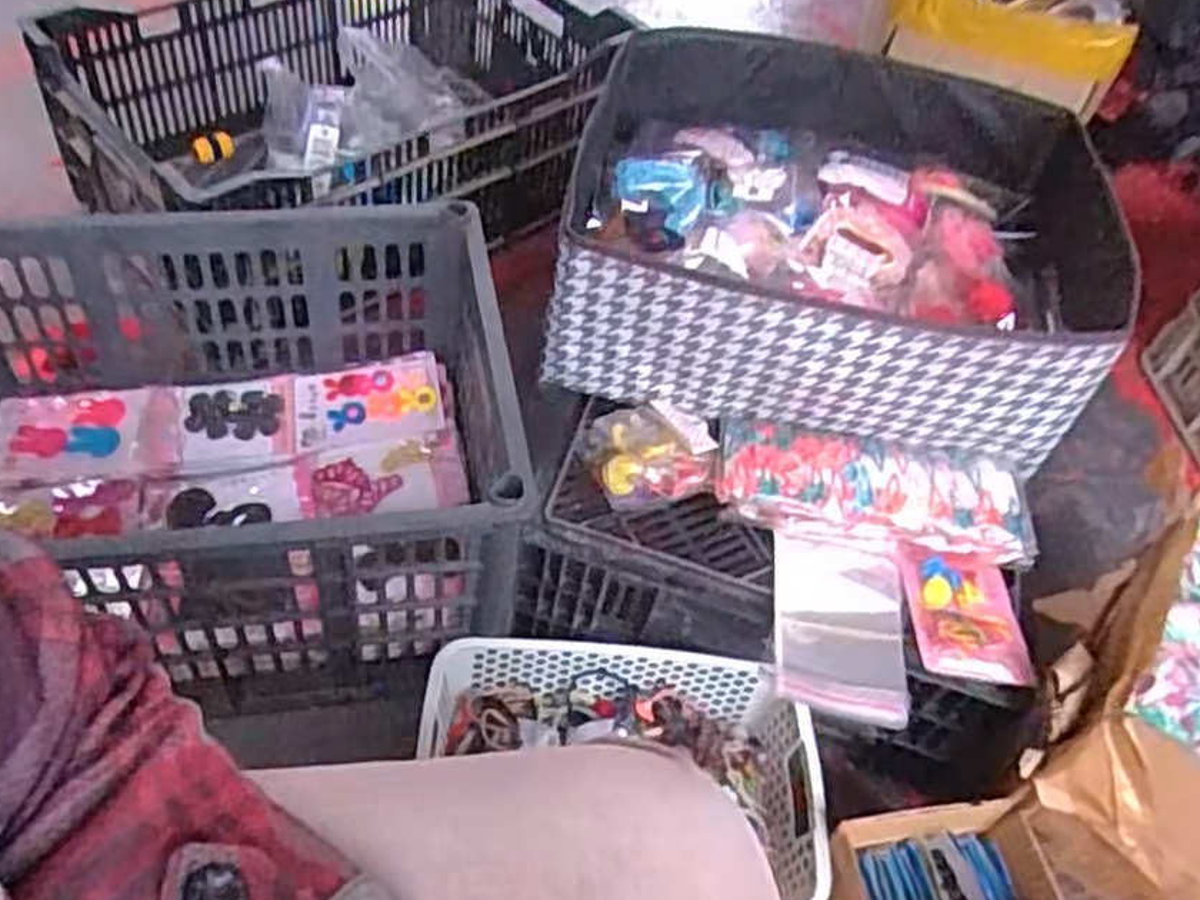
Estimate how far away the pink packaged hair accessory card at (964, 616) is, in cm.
71.4
